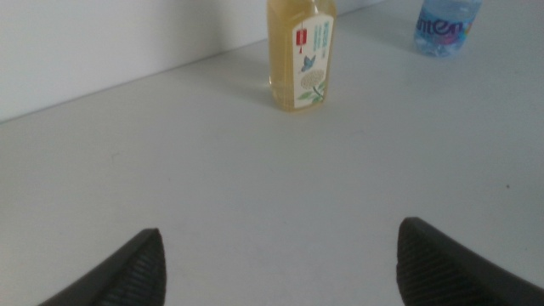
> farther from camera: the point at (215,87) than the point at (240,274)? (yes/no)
Yes.
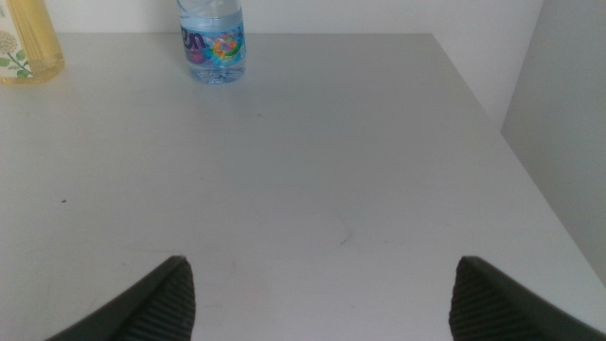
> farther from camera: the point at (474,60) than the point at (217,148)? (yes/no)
Yes.
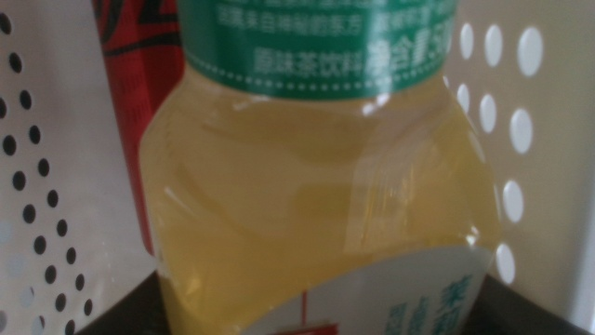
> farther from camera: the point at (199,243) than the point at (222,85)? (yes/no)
No.
